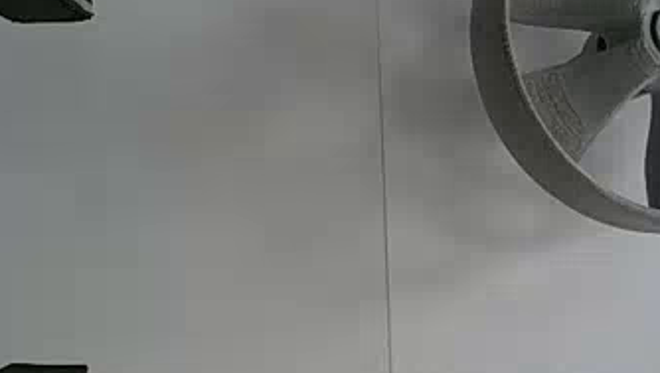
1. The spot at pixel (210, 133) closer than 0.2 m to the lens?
no
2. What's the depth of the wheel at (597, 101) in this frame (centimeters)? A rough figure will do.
32 cm
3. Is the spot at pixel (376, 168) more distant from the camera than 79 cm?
no
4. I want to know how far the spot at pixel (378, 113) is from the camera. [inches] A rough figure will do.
17 in
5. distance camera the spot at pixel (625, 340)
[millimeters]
412 mm
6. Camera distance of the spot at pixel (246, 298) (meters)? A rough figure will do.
0.40 m
